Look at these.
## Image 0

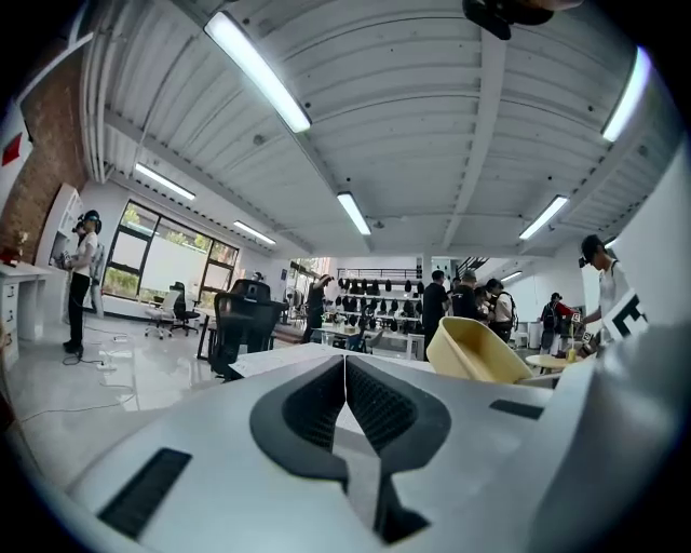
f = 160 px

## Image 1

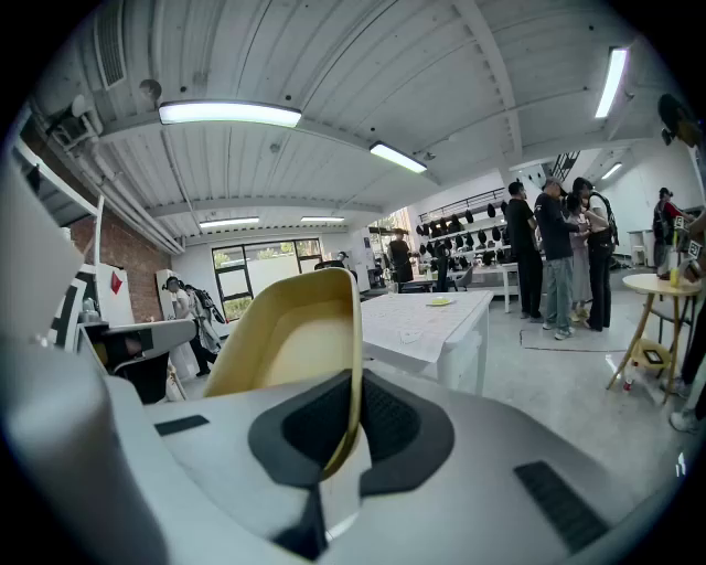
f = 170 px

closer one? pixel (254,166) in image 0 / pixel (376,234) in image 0 For pixel (254,166) in image 0 versus pixel (376,234) in image 0, closer to the camera is pixel (254,166) in image 0.
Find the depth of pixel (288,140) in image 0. The distance between the camera and pixel (288,140) in image 0 comes out to 1.65 m.
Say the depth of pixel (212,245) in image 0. The scene depth at pixel (212,245) in image 0 is 4.13 m.
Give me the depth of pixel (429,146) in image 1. The distance between the lens and pixel (429,146) in image 1 is 2.23 m.
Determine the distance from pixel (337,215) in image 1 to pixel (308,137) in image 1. The distance of pixel (337,215) in image 1 from pixel (308,137) in image 1 is about 3.07 m.
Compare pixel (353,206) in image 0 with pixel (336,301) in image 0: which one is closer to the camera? Pixel (353,206) in image 0 and pixel (336,301) in image 0 differ in depth, and the closer of them is pixel (353,206) in image 0.
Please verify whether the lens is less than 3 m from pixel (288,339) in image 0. nope
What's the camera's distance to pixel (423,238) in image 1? The estimated depth of pixel (423,238) in image 1 from the camera is 3.83 m.
